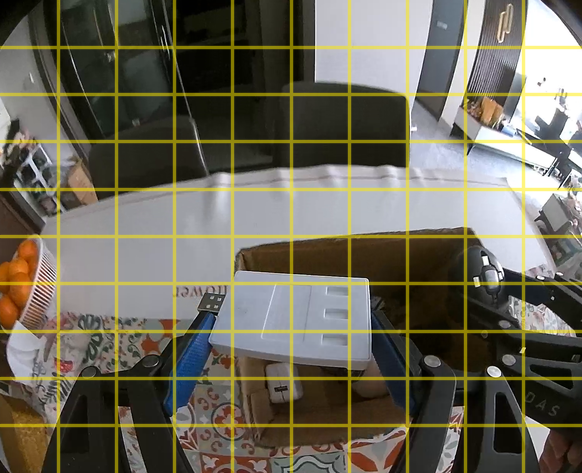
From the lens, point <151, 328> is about 29.3 centimetres away.
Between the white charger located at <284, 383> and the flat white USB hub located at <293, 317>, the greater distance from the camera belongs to the white charger.
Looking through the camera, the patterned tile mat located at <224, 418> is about 22.5 centimetres away.
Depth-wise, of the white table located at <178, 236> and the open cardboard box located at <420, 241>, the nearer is the open cardboard box.
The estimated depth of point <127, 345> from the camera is 27.5 centimetres.
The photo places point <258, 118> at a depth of 147.5 centimetres.
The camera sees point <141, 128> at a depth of 44.2 centimetres.
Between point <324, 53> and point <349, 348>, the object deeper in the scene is point <324, 53>.
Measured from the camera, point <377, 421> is 12.4 centimetres away.
